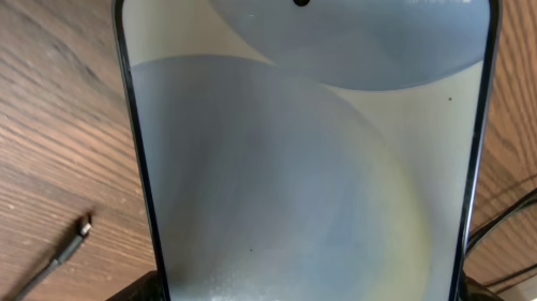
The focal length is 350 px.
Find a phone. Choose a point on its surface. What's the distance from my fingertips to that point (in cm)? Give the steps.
Where the fingertips would meet: pixel (312, 292), depth ≈ 9.5 cm
Phone: pixel (309, 78), depth ≈ 7.1 cm
Forward = object depth - fingertip depth = 7.1 - 9.5 = -2.4 cm
Right of the fingertips ≈ 0.0 cm
Down from the fingertips ≈ -5.2 cm
Distance = sqrt(forward^2 + right^2 + down^2) = sqrt((-2.4)^2 + 0.0^2 + (-5.2)^2) = 5.7 cm
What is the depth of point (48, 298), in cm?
22.4
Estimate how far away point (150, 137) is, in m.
0.077
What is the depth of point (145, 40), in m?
0.070
